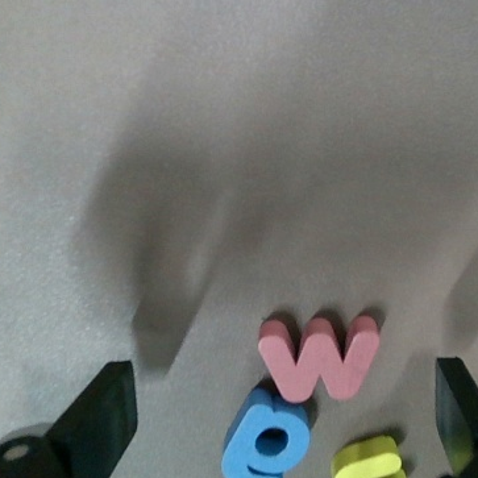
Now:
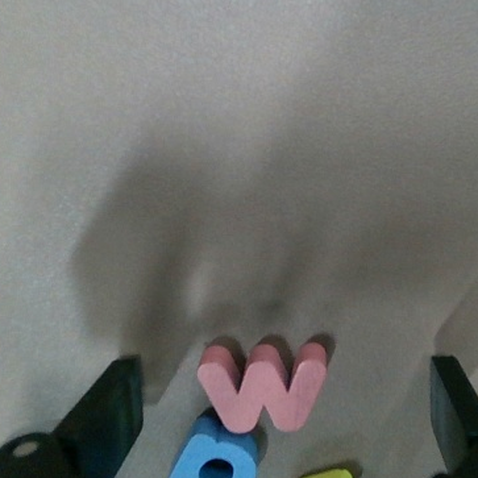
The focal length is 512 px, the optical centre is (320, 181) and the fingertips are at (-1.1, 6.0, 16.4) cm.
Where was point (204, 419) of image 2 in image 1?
[259, 390]
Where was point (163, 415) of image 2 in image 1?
[219, 387]
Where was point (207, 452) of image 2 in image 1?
[264, 421]
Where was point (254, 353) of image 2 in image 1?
[310, 326]
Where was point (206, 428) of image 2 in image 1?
[262, 399]
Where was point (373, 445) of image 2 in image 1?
[415, 410]
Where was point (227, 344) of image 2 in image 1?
[282, 318]
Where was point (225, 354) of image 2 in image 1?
[282, 328]
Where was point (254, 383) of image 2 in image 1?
[311, 354]
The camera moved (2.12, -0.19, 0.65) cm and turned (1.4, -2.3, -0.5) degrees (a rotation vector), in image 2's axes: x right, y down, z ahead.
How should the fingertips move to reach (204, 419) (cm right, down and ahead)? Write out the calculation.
In image 1: (259, 390)
Lens distortion: small
Corrected for the turn = (259, 390) rotated by (-1.4, 2.3, 0.5) degrees = (277, 403)
Shift in x = 277 - 204 = 73 px
Pixels from centre = 277 - 320 = -43 px
Depth = (focal length · move right - pixels from centre · move ahead) / shift = (512 · 2.12 - (-43) · 0.65) / 73 = (1085.44 - (-27.95)) / 73 = 1113.39 / 73 = 15.3 cm
Right of the camera = (x - centre x) · depth / focal length = (204 - 320) · 15.3 / 512 = -3.5 cm
Down from the camera = (y - centre y) · depth / focal length = (419 - 181) · 15.3 / 512 = 7.1 cm
Offset = (right, down, depth) - fingertips = (-3.5, 7.1, 15.3) - (-1.1, 6.0, 16.4) = (-2.4, 1.1, -1.1) cm
Would the fingertips close on that exact spot? maybe
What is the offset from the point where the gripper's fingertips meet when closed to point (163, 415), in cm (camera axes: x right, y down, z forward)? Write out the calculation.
In image 1: (219, 387)
Lens distortion: small
Corrected for the turn = (219, 387) rotated by (-1.4, 2.3, 0.5) degrees = (237, 399)
Shift in x = 237 - 163 = 74 px
Pixels from centre = 237 - 320 = -83 px
Depth = (focal length · move right - pixels from centre · move ahead) / shift = (512 · 2.12 - (-83) · 0.65) / 74 = (1085.44 - (-53.95)) / 74 = 1139.39 / 74 = 15.4 cm
Right of the camera = (x - centre x) · depth / focal length = (163 - 320) · 15.4 / 512 = -4.7 cm
Down from the camera = (y - centre y) · depth / focal length = (415 - 181) · 15.4 / 512 = 7.0 cm
Offset = (right, down, depth) - fingertips = (-4.7, 7.0, 15.4) - (-1.1, 6.0, 16.4) = (-3.6, 1.0, -1.0) cm
Would the fingertips close on that exact spot? maybe
